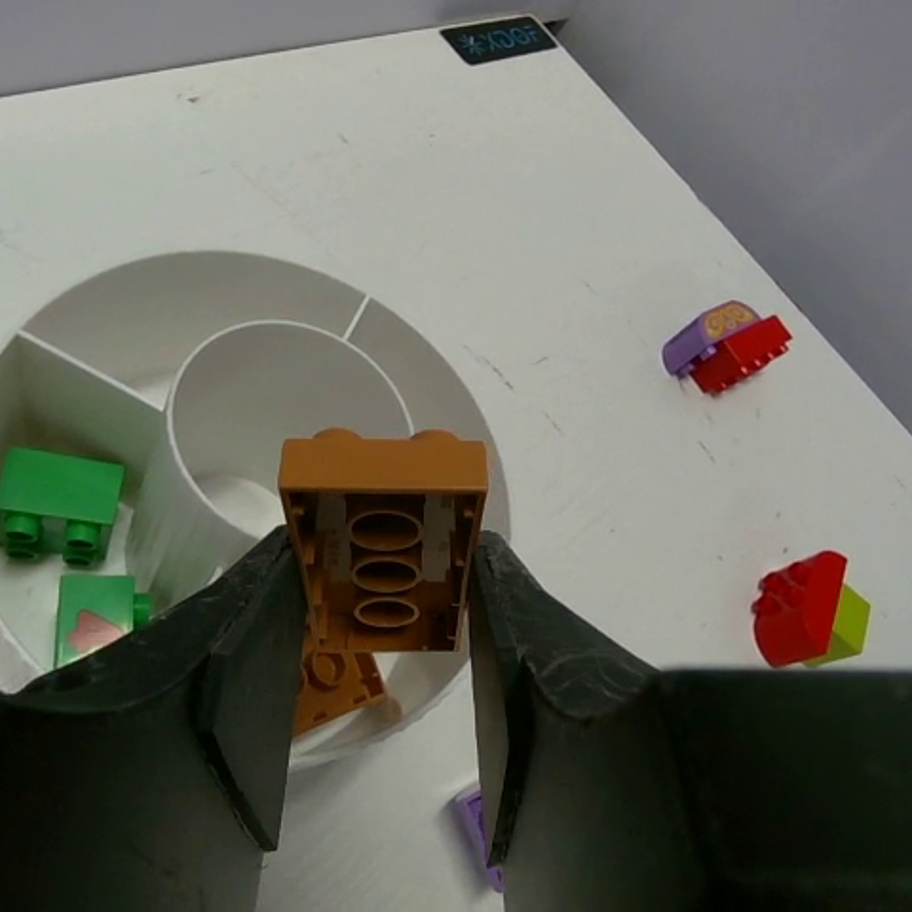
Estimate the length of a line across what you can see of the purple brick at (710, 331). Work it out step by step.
Real size ~ 6.2 cm
Edges: (666, 366), (745, 304)
Apparent size = sqrt((745 - 666)**2 + (366 - 304)**2) = 100 px
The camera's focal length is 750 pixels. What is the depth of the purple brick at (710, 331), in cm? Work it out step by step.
Depth = focal length * real size / apparent size = 750 * 6.2 / 100 = 46.5 cm
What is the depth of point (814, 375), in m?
0.506
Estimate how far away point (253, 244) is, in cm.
35.3
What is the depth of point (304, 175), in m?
0.388
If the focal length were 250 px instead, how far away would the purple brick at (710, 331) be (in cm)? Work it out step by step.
Depth = focal length * real size / apparent size = 250 * 6.2 / 100 = 15.5 cm
